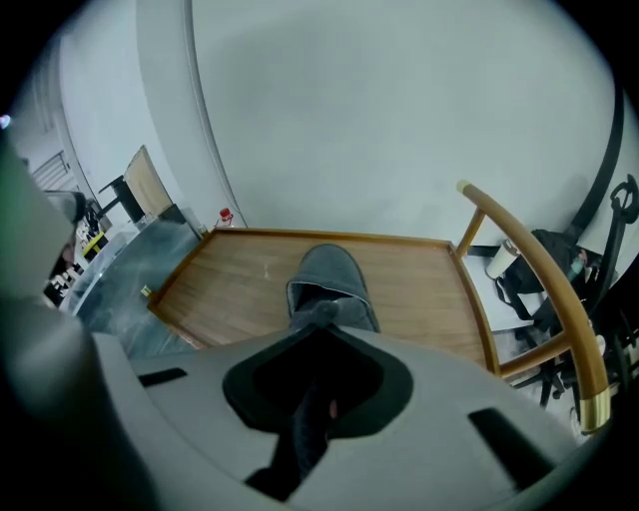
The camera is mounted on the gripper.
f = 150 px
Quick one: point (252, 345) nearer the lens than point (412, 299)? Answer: yep
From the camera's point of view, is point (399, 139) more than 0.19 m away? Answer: yep
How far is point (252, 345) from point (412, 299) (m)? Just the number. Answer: 0.232
